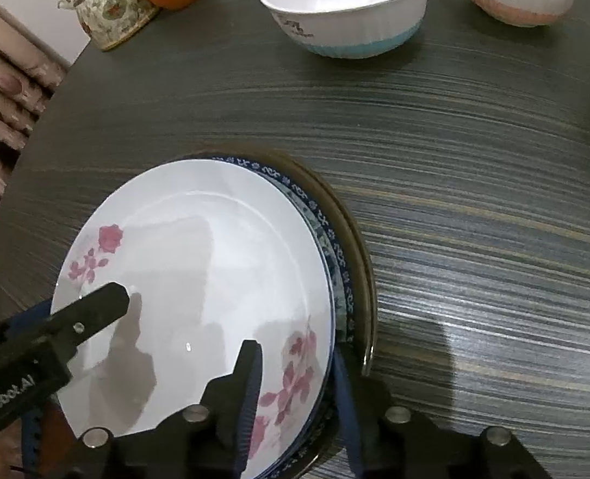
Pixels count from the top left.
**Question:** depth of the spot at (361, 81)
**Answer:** Approximately 19.3 cm

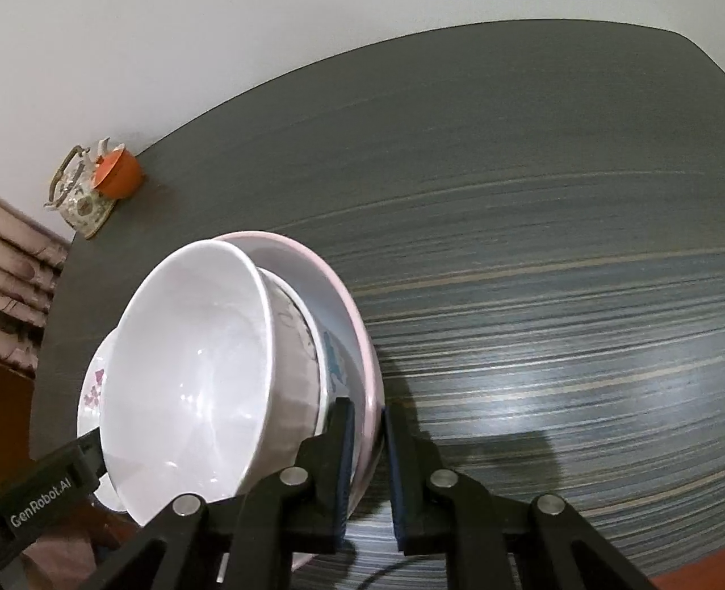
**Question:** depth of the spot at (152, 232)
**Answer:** Approximately 37.1 cm

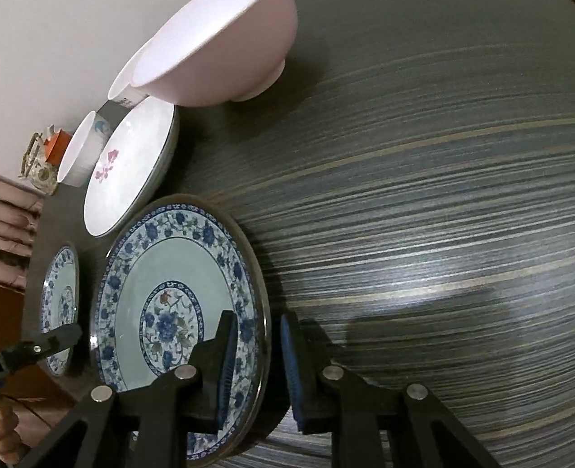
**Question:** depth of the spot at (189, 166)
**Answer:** Approximately 22.9 cm

